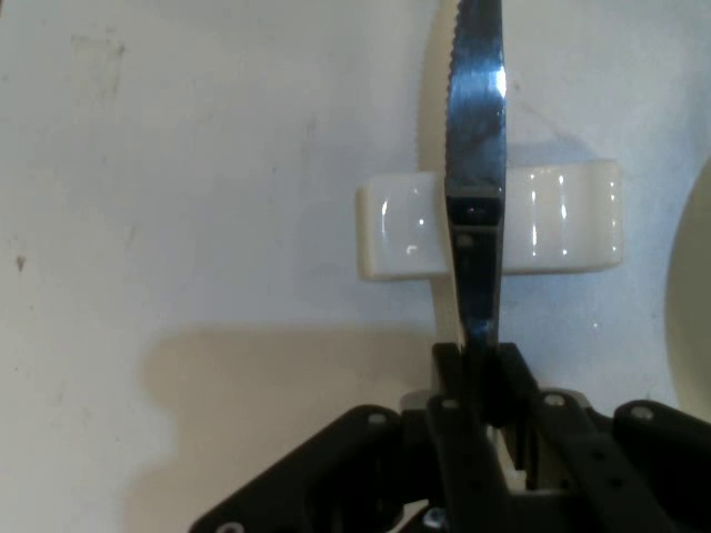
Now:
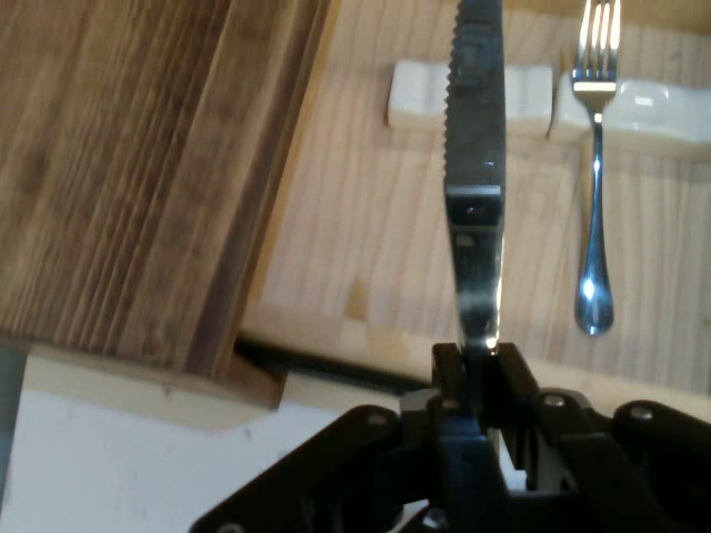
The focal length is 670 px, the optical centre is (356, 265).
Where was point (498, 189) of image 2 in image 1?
moved
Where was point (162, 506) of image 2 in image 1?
out of view
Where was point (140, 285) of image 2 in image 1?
out of view
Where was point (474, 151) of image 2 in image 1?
moved
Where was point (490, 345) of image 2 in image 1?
moved
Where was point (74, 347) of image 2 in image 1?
out of view
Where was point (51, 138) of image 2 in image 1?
out of view
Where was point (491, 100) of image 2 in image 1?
moved
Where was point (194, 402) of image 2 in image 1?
out of view
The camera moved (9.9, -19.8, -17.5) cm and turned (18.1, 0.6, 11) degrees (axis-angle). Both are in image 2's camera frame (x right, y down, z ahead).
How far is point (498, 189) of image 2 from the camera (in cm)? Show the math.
Same point in image 1: it moved, so can't triangulate
Depth ≈ 13.5 cm
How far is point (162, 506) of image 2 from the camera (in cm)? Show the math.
Same point in image 1: out of view, so can't triangulate
Depth ≈ 42.5 cm
